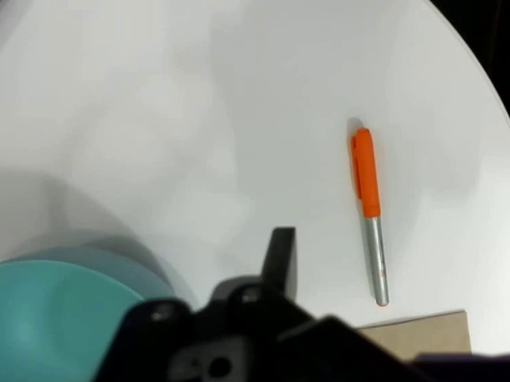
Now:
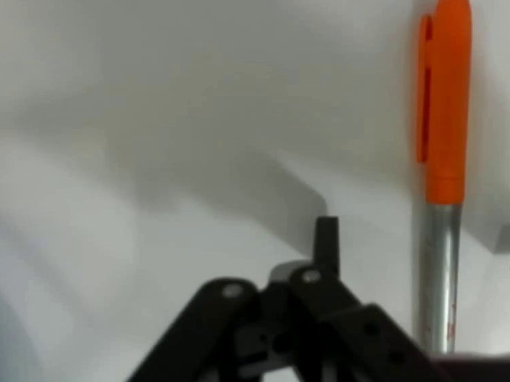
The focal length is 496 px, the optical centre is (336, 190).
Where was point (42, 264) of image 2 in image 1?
[192, 257]
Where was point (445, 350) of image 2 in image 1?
[382, 283]
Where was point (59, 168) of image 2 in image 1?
[197, 214]
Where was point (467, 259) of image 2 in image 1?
[389, 240]
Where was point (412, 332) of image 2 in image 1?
[367, 277]
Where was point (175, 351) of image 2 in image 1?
on the gripper
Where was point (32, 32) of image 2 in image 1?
[183, 159]
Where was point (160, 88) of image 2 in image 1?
[238, 177]
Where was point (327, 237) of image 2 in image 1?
on the gripper
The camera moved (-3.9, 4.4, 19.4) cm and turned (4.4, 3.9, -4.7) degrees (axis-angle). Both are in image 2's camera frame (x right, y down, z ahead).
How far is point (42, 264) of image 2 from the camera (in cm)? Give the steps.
Same point in image 1: (192, 257)
Lens distortion: small
With the camera's turn undone = (192, 257) rotated by (-4.4, -3.9, 4.7) degrees = (146, 284)
Disparity in x = 146 - 42 = 104 px
Pixels from centre = 146 - 336 = -190 px
Depth = (focal length * move right - pixels from centre * move ahead) / disparity = (496 * (-3.9) - (-190) * 19.4) / 104 = (-1934.4 - (-3686)) / 104 = 1751.6 / 104 = 16.8 cm
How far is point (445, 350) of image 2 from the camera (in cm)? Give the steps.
Same point in image 1: (382, 283)
Lens distortion: small
With the camera's turn undone = (382, 283) rotated by (-4.4, -3.9, 4.7) degrees = (339, 325)
Disparity in x = 339 - 445 = -106 px
Pixels from centre = 339 - 336 = 3 px
Depth = (focal length * move right - pixels from centre * move ahead) / disparity = (496 * (-3.9) - 3 * 19.4) / (-106) = (-1934.4 - 58.2) / (-106) = -1992.6 / (-106) = 18.8 cm
